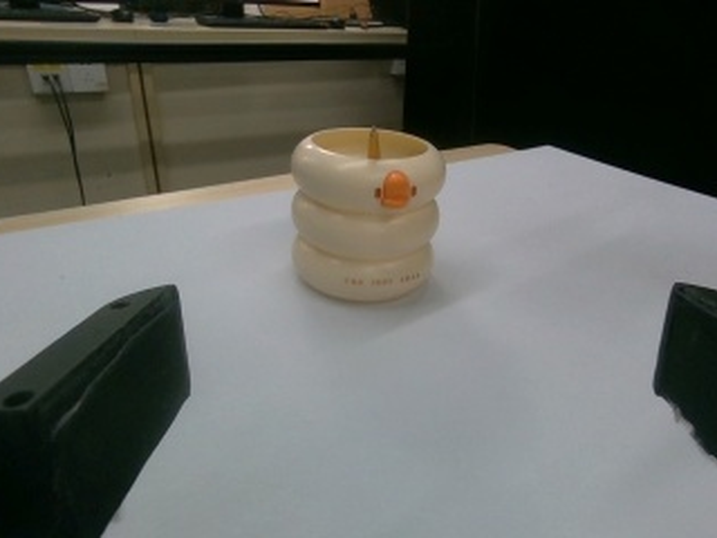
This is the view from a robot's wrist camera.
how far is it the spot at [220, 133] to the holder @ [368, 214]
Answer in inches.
Close to 55.0 in.
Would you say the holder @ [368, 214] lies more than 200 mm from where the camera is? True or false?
true
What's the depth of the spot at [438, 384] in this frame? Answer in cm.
Looks like 26.6 cm.
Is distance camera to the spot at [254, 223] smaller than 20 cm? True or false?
false
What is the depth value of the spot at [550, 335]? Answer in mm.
311 mm, roughly.
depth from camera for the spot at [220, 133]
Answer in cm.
Looks like 156.1 cm.
